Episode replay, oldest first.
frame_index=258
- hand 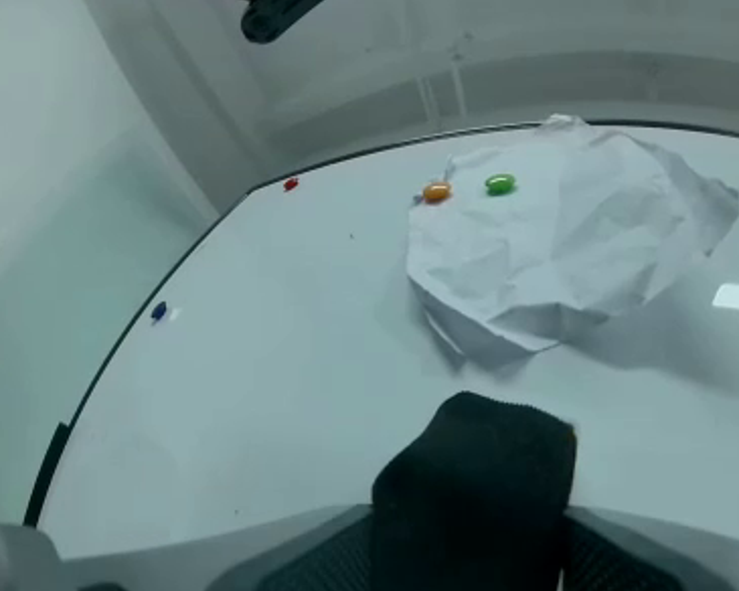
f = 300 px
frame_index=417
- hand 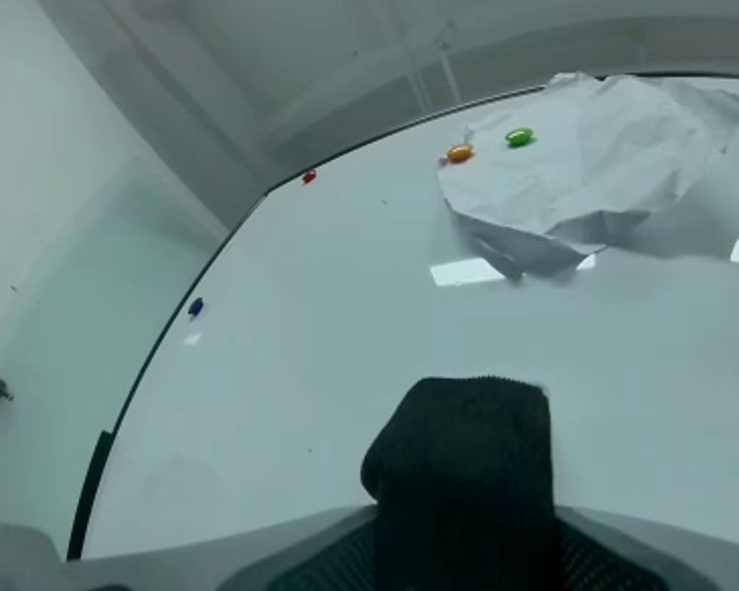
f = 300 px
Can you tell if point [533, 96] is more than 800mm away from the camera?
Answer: Nope.
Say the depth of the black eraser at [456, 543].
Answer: 71mm.
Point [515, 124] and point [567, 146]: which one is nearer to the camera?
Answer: Point [567, 146].
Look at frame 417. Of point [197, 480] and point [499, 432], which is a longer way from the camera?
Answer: Point [197, 480].
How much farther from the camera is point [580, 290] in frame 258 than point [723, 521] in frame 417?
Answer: 93mm.
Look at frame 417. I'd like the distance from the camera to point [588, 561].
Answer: 44mm.
